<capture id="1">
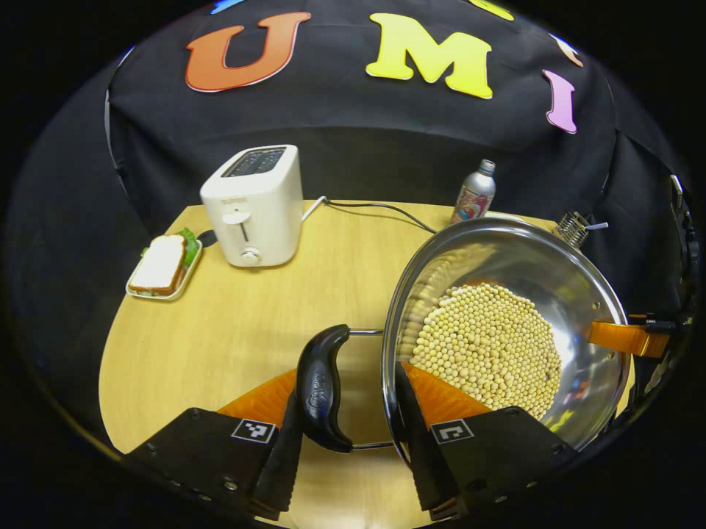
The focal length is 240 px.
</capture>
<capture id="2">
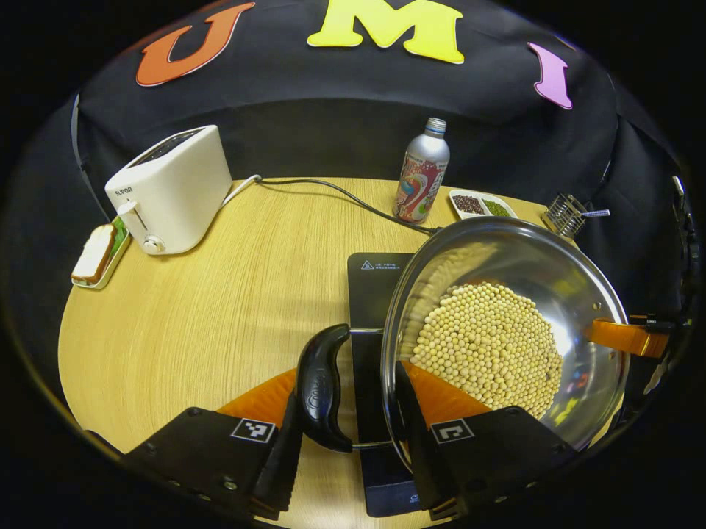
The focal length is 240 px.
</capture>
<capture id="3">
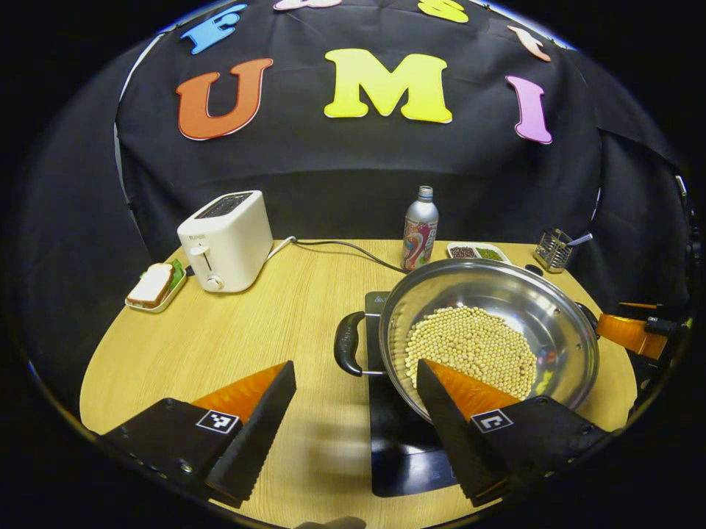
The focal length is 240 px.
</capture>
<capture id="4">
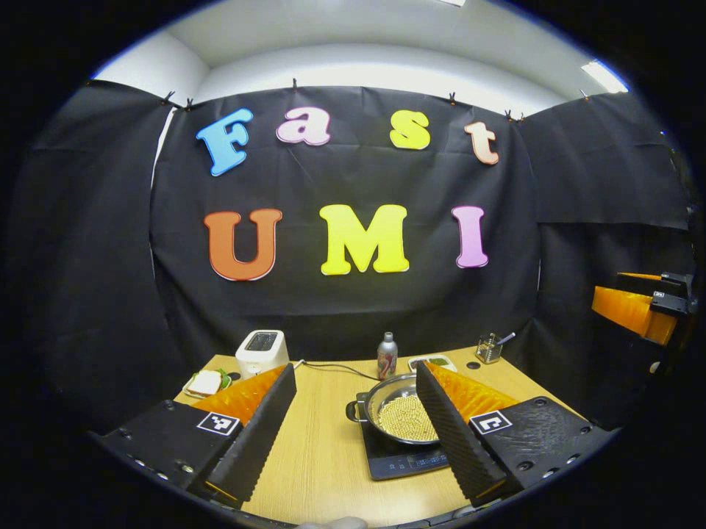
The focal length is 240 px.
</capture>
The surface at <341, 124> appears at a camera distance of 32.3 inches.
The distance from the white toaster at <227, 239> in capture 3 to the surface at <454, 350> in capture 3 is 14.9 inches.
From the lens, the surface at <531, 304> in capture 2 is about 7.7 inches away.
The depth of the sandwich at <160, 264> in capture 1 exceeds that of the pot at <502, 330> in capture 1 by 5.0 inches.
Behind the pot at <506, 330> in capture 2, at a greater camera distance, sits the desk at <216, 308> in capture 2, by 2.5 inches.
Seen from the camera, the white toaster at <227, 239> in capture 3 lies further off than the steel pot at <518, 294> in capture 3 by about 3.7 inches.
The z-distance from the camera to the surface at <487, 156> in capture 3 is 20.2 inches.
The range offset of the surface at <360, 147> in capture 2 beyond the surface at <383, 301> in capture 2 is 9.5 inches.
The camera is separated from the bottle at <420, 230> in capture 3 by 14.9 inches.
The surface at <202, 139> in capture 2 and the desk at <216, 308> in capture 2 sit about 11.3 inches from each other.
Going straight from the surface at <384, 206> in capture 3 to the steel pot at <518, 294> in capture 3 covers 16.6 inches.
